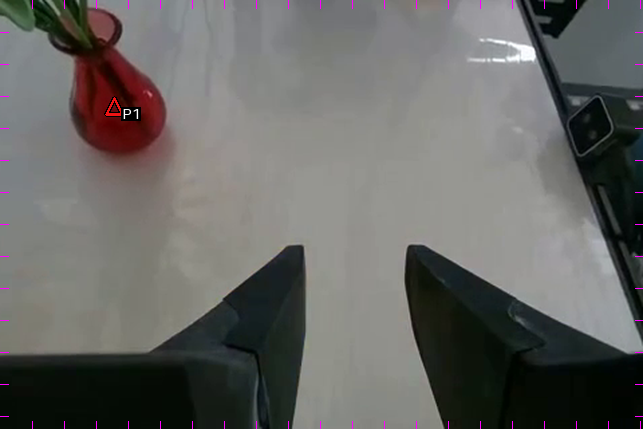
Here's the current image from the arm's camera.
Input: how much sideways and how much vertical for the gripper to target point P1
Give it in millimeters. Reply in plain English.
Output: For the TCP to aim directly at point P1, the required in-plane correction is 157 mm to the left and 7 mm up.
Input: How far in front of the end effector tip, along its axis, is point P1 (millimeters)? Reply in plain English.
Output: Ignoring sideways offset, point P1 is ahead of the fingertips along the approach axis by 218 mm.
